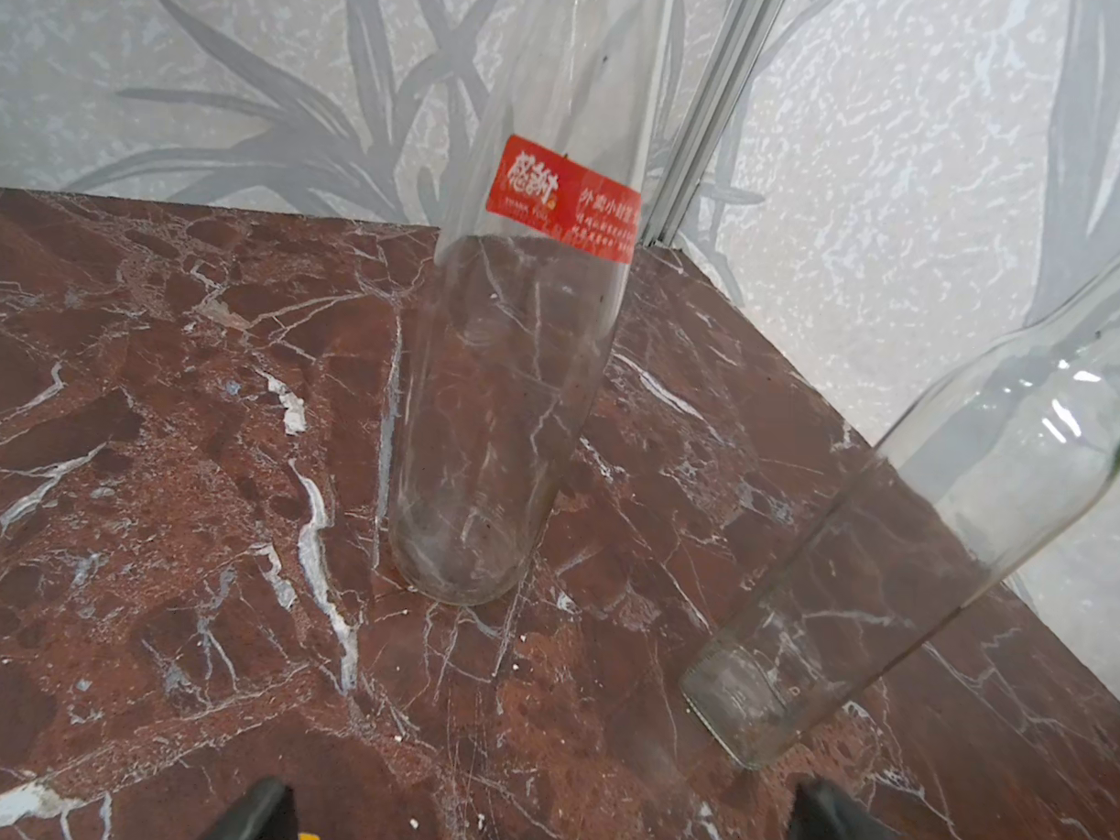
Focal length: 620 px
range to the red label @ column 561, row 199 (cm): 18.1
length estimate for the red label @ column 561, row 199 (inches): 1.8
